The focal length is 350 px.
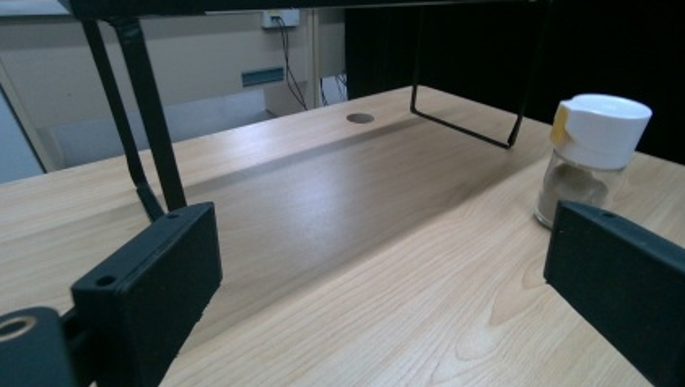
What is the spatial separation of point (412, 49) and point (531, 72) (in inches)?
41.37

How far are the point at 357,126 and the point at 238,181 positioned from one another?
1.037 ft

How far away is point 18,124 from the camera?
132.3 cm

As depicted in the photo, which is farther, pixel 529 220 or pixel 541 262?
pixel 529 220

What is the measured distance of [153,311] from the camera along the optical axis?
0.218ft

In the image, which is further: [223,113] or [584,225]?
[223,113]

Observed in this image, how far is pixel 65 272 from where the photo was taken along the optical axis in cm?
37.5

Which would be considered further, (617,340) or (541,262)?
(541,262)

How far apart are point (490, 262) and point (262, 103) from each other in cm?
250.2

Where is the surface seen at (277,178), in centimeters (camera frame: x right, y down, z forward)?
(-10.3, -2.5, 56.2)

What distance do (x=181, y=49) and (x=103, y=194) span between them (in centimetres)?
129.4

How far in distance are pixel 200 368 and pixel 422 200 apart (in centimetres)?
35.0

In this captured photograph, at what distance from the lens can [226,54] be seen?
1699 millimetres

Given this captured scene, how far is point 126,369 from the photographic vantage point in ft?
0.202

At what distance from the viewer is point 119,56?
4.696 ft

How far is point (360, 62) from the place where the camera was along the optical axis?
1.800 metres

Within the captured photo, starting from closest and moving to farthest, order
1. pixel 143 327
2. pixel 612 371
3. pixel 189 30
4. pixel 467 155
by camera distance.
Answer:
pixel 143 327
pixel 612 371
pixel 467 155
pixel 189 30

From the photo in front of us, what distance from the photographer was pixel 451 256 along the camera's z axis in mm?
411

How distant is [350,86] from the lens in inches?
74.97

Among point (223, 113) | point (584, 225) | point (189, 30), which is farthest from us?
point (223, 113)

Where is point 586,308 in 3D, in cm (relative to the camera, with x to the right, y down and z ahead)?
(6.0, 2.8, 8.5)

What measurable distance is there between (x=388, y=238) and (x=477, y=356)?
0.174 meters

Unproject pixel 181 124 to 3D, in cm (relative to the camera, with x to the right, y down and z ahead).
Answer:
(-104.8, -45.1, 229.8)
